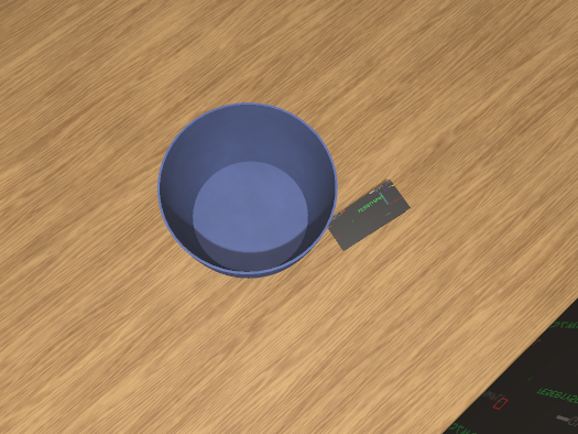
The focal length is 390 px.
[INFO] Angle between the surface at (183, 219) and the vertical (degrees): 10 deg
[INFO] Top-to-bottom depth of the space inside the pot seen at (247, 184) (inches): 4.2 in
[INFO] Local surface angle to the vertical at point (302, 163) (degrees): 9 deg
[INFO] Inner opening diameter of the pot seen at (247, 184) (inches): 6.4 in
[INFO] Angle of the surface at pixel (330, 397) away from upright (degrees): 90 deg
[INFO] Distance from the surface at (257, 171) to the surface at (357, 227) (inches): 5.5 in
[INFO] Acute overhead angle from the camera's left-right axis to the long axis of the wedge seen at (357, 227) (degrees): 33 deg
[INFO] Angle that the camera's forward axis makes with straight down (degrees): 16 deg
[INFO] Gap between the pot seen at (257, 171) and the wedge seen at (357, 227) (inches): 0.7 in
